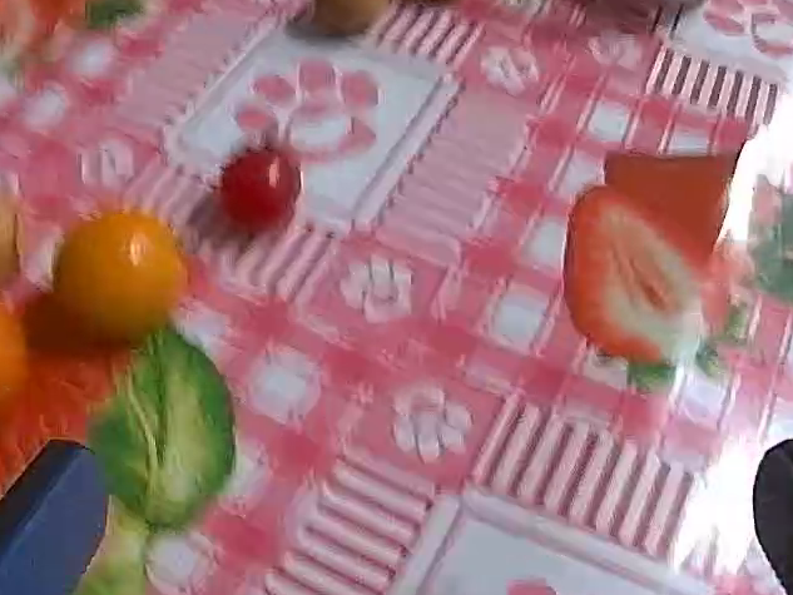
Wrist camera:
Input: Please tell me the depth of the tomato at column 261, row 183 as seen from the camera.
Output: 20.6 cm
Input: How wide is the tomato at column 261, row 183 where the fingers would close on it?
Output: 2.5 cm
